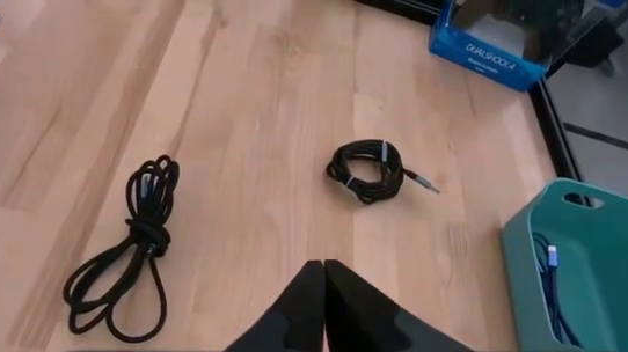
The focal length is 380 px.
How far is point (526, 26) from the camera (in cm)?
50.6
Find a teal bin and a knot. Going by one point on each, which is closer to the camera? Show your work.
Teal bin: pixel (600, 235), depth ≈ 42.0 cm
Knot: pixel (150, 232), depth ≈ 29.2 cm
Depths: 29.2 < 42.0
Answer: knot
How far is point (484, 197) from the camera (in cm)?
44.7
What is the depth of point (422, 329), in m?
0.065
